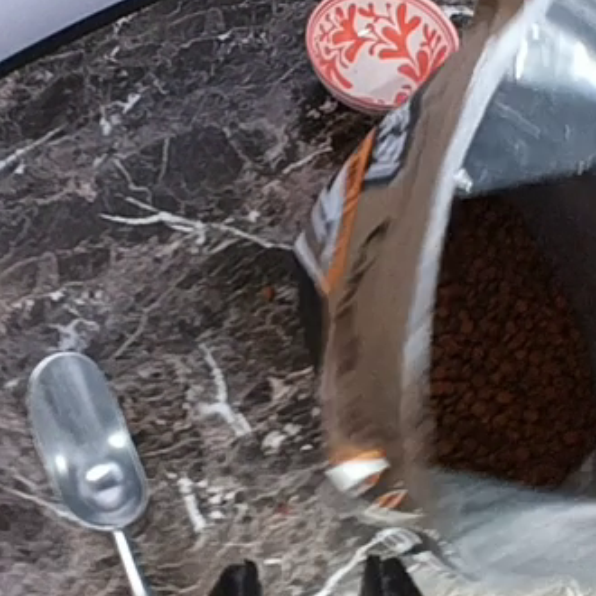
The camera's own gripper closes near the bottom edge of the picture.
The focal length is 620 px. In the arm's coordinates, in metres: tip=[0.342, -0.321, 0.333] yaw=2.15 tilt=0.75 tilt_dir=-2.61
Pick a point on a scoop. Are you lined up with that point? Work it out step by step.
Scoop: at (83, 439)
Going straight down, the gripper lands at: (290, 493)
Gap right in the picture ~ -0.125 m
Gap up in the picture ~ 0.032 m
Picture right, in the arm's axes = (cos(yaw), sin(yaw)) = (cos(2.15), sin(2.15)) = (-0.547, 0.837)
Picture up, in the arm's axes = (-sin(yaw), cos(yaw)) = (-0.837, -0.547)
Move = gap right * picture right + gap up * picture up = -0.125 * (-0.547, 0.837) + 0.032 * (-0.837, -0.547) = (0.042, -0.122) m
New position = tip + move = (0.342, -0.321) + (0.042, -0.122) = (0.384, -0.443) m
Distance to move = sqrt(0.042**2 + (-0.122)**2) = 0.129 m
Lined up (within 0.02 m)? 0.129 >= 0.02, so no
